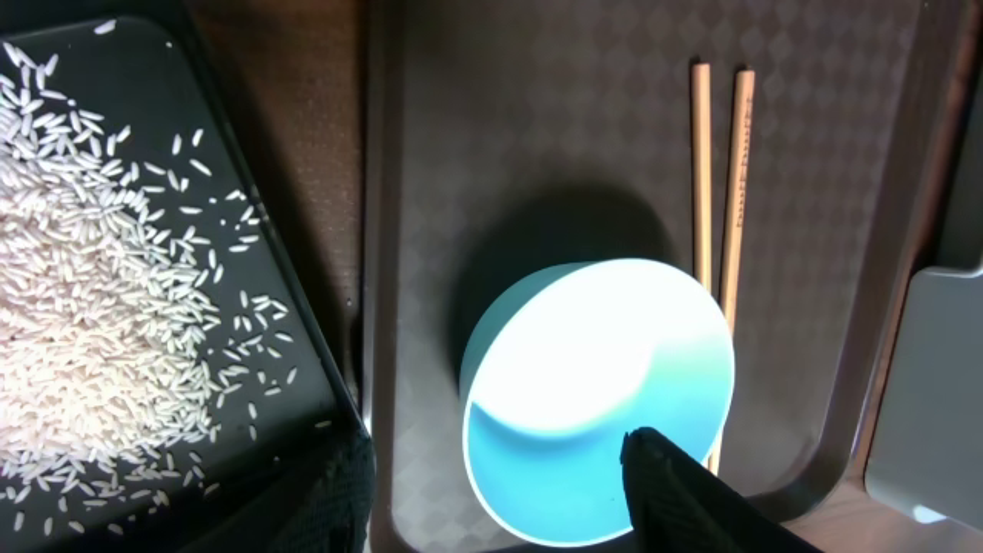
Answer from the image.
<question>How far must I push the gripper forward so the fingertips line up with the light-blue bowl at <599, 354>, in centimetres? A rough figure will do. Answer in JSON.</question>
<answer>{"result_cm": 13}</answer>
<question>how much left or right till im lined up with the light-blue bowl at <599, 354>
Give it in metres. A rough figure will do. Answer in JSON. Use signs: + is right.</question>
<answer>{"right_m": 0.05}</answer>
